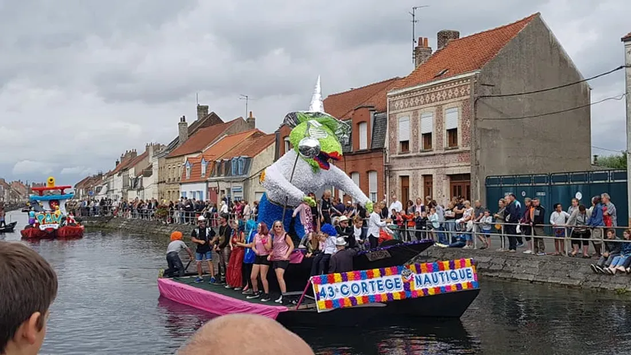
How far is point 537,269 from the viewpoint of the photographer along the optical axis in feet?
60.6

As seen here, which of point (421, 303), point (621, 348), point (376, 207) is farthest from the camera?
point (376, 207)

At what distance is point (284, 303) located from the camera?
12977 mm

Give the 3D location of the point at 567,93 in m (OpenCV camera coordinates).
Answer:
(11.18, -3.75, 32.00)

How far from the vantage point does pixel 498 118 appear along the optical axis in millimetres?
29875

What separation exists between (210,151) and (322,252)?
4607 cm

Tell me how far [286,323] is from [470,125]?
18868 mm

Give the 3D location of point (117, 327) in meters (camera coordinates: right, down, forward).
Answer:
(-3.70, 2.81, 13.47)

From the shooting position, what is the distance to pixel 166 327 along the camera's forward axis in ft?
44.0

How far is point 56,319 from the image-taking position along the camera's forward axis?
46.8ft

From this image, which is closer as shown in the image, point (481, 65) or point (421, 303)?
point (421, 303)

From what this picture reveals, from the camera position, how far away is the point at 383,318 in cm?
1297

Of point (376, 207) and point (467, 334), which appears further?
point (376, 207)

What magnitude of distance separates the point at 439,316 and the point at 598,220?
629 cm

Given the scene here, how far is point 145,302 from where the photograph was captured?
16453mm

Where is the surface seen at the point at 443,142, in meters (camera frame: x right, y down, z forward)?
(5.53, -1.51, 31.03)

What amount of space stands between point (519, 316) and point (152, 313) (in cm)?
740

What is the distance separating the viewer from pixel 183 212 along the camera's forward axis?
144 feet

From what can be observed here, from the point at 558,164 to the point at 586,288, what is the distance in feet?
52.0

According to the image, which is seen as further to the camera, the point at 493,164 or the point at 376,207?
the point at 493,164

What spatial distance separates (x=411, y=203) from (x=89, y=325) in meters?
14.2

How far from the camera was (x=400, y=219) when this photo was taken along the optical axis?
957 inches

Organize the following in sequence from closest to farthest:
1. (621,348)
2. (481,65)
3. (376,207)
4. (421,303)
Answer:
1. (621,348)
2. (421,303)
3. (376,207)
4. (481,65)
